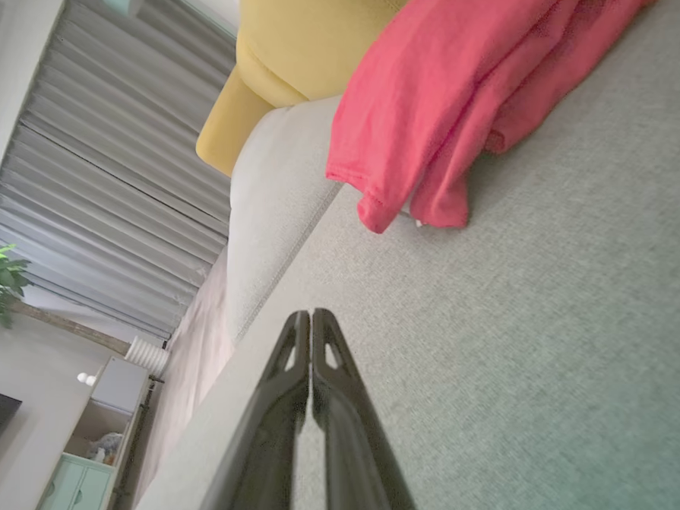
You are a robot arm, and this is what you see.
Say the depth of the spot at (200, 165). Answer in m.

3.57

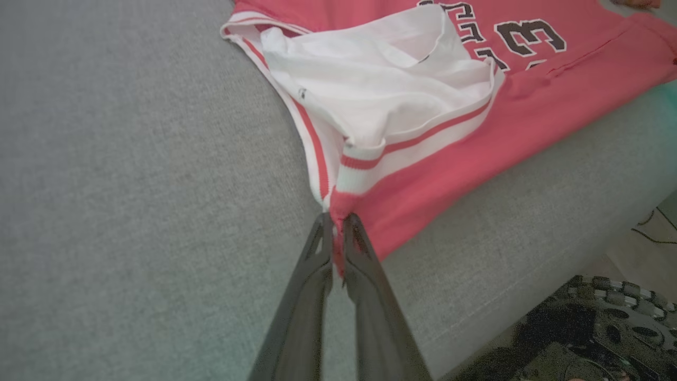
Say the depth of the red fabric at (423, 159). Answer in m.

0.14

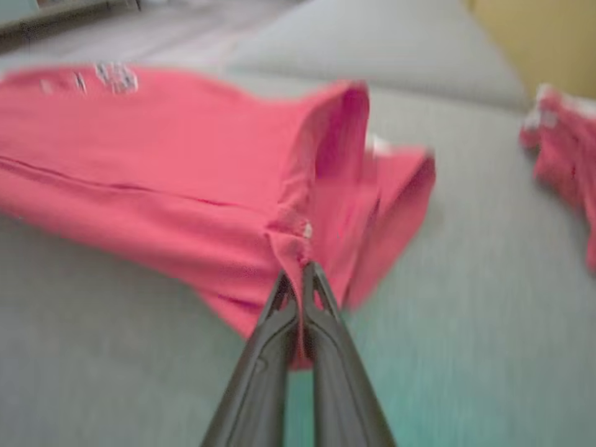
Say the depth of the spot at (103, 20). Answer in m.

2.39

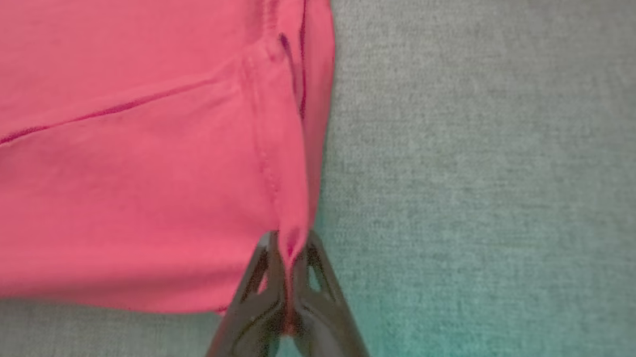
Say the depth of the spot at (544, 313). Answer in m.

0.11

